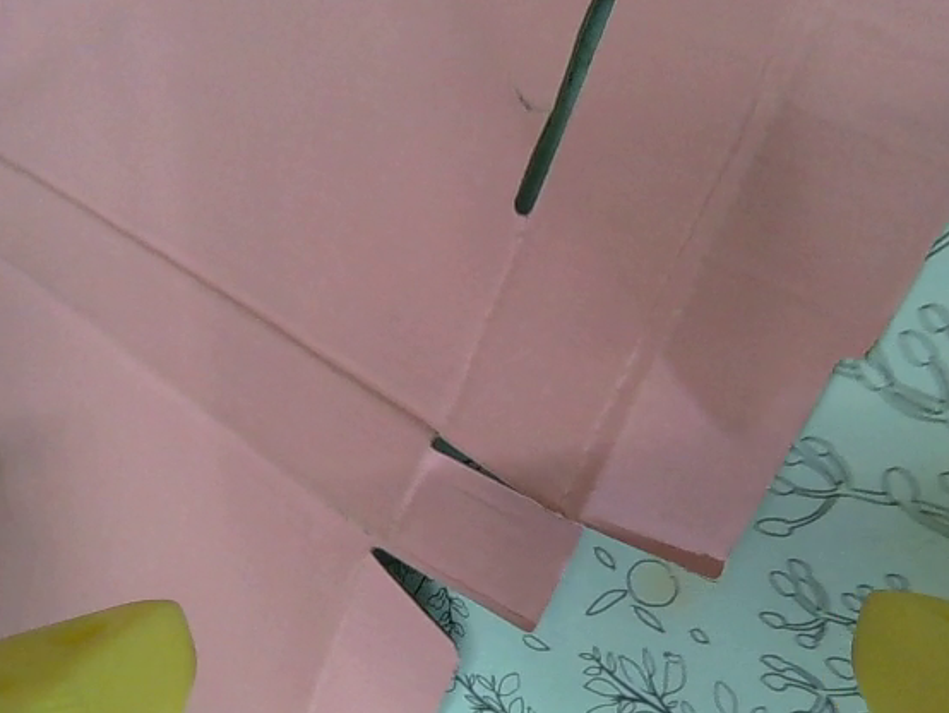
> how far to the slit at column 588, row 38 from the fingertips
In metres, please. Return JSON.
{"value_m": 0.098}
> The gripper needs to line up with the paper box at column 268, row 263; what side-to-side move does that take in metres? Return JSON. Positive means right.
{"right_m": -0.057}
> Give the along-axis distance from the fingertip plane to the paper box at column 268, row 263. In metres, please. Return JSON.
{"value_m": 0.080}
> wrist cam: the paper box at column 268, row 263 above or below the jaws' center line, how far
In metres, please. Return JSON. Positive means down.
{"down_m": -0.030}
